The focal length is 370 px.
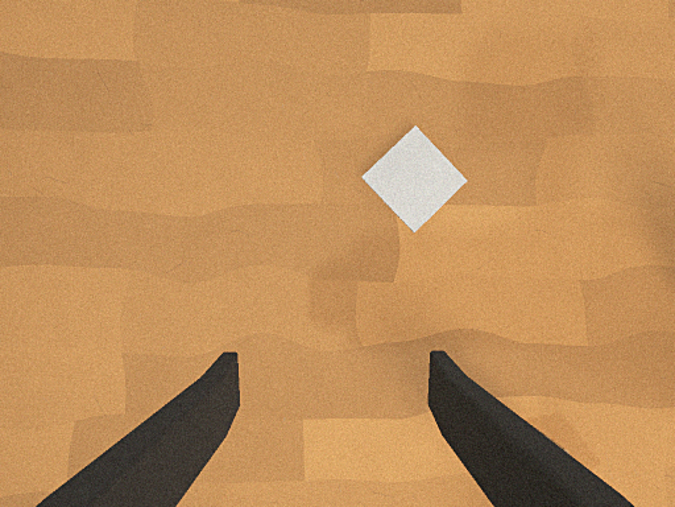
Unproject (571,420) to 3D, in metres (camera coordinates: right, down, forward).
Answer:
(0.167, 0.119, 0.267)

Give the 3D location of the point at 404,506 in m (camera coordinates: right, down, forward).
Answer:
(0.045, 0.172, 0.256)

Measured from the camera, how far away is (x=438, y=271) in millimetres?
263

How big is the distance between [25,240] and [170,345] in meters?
0.115

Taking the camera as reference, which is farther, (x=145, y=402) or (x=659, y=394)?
(x=659, y=394)

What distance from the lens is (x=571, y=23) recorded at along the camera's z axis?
10.93 inches

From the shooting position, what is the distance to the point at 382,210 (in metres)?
0.262

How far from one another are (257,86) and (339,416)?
233 mm

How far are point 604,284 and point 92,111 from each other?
1.235 ft

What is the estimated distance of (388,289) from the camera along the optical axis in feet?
0.854

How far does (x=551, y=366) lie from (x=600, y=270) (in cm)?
7.9

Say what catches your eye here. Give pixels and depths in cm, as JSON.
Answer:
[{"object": "tile", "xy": [414, 178], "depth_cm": 26.2}]

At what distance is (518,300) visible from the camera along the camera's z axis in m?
0.267

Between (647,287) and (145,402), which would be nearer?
(145,402)

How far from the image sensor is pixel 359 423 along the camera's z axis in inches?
10.06

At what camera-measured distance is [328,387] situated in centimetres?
25.5

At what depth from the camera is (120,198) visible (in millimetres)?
249
